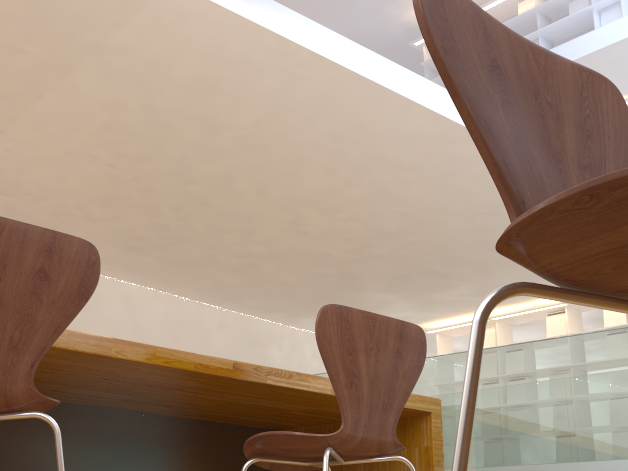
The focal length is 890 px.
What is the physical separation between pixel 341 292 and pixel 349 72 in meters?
4.38

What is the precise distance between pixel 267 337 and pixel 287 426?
7626 millimetres

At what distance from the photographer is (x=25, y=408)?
1.59 m

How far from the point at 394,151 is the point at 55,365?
15.6 ft

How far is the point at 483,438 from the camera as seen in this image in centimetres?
285

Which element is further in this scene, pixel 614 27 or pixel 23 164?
pixel 614 27

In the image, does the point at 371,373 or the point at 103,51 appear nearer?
the point at 371,373

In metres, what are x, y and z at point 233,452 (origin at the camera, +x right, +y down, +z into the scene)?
(-0.29, 0.78, 3.18)

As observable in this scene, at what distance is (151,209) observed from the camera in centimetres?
784

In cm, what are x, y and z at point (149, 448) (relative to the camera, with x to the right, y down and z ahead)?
(-55, 71, 294)

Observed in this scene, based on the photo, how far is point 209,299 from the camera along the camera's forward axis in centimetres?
1016

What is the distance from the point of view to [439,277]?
30.1 feet

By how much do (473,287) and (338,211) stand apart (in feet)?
7.56

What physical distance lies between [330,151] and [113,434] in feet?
13.7

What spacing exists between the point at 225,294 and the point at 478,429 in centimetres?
728

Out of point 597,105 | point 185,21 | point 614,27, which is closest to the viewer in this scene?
point 597,105

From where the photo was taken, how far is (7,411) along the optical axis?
157 centimetres

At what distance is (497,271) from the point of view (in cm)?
890

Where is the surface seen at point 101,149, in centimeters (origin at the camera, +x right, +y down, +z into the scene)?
(-165, -67, 680)

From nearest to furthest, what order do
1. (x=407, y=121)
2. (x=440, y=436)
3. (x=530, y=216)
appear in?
(x=530, y=216)
(x=440, y=436)
(x=407, y=121)

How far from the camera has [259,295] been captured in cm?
1002

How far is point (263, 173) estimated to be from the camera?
282 inches

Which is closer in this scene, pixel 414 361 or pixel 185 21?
pixel 414 361
